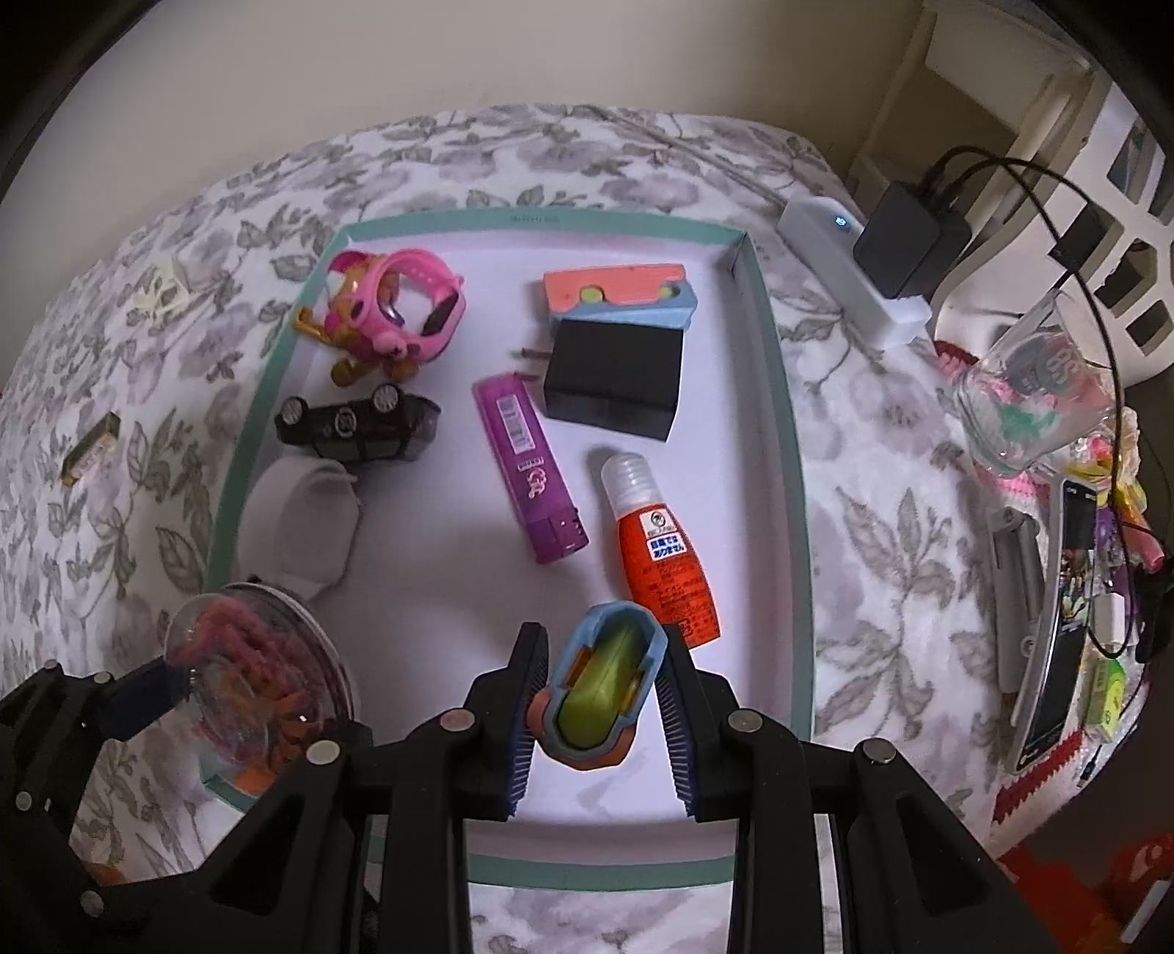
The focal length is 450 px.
### What is the distance between the camera and the orange glue bottle @ (661, 558)?
The orange glue bottle @ (661, 558) lies at roughly 150mm from the camera.

### Tell me the distance from the viewpoint to the orange-blue block @ (621, 294).
The camera's distance to the orange-blue block @ (621, 294) comes out to 186mm.

### Find the true width of the purple tube @ (529, 470).
The span of the purple tube @ (529, 470) from edge to edge is 21mm.

### What's the as-the-crow-flies distance from the black plug @ (613, 382) to the teal-rimmed white tray @ (797, 514)?
The estimated distance from the teal-rimmed white tray @ (797, 514) to the black plug @ (613, 382) is 84mm.

### Which of the power strip @ (852, 272) and the purple tube @ (529, 470) is at the front, depth-wise?
Of the power strip @ (852, 272) and the purple tube @ (529, 470), the camera is closer to the purple tube.

